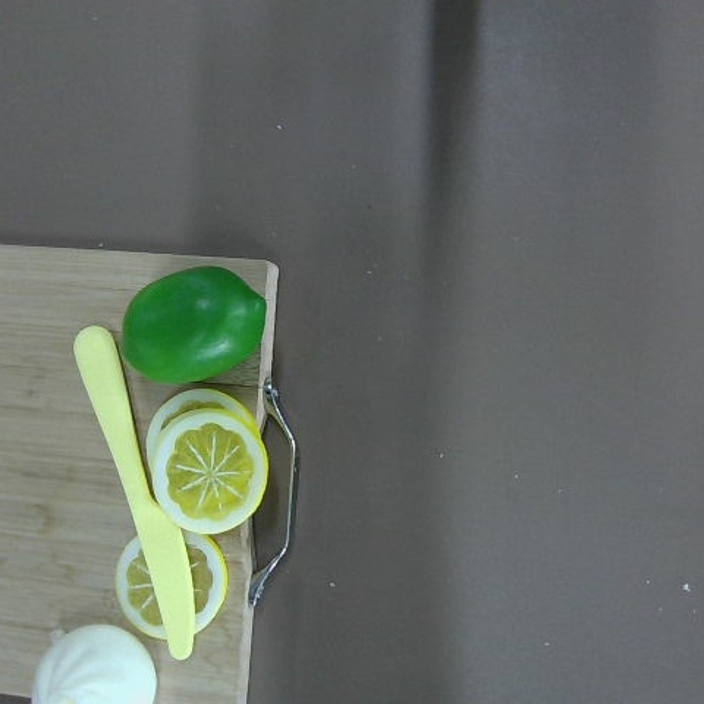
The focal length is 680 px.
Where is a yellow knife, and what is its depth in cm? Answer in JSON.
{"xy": [96, 351], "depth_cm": 34.7}
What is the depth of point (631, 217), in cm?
34.0
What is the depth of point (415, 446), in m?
0.350
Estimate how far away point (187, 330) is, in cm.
30.2
